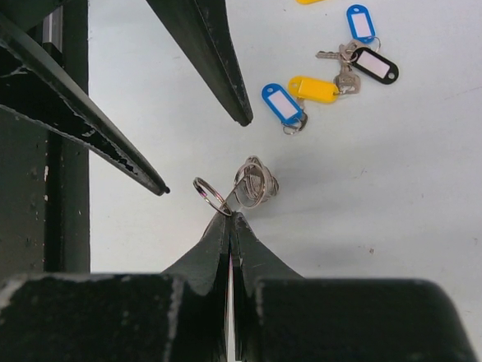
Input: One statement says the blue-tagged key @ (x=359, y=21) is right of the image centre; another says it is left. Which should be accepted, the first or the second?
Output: The first.
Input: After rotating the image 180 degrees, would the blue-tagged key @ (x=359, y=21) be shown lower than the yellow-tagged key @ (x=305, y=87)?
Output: Yes.
